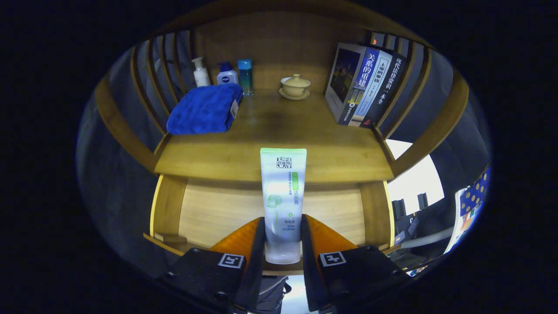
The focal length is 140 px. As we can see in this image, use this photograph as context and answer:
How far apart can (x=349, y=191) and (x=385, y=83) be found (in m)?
0.354

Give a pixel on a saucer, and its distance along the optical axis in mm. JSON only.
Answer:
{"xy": [294, 97], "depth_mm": 411}

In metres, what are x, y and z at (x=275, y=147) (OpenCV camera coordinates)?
(-0.017, -0.040, 0.314)

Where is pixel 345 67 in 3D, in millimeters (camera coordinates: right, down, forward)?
(163, -286, 267)

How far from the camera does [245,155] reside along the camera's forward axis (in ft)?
0.984

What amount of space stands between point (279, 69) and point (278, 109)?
0.606 ft

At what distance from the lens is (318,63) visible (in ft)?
1.176

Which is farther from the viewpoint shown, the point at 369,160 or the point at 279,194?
the point at 369,160

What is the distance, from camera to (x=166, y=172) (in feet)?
0.863

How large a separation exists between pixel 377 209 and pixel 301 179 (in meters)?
0.299

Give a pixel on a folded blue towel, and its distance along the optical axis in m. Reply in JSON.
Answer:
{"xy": [204, 109], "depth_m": 0.299}

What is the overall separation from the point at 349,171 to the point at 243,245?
0.885ft

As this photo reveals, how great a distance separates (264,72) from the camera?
1.310 ft

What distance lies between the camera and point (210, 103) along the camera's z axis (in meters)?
0.311

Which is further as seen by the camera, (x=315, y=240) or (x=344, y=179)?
(x=344, y=179)

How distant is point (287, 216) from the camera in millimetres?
123

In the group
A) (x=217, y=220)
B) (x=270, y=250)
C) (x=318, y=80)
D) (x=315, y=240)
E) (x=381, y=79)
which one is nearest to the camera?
(x=315, y=240)

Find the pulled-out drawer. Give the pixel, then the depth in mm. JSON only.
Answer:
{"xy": [209, 209], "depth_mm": 334}

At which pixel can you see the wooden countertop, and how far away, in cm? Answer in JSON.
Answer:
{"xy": [305, 131], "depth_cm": 34.7}

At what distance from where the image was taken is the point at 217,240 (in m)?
0.290

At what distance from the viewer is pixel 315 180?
27.4cm
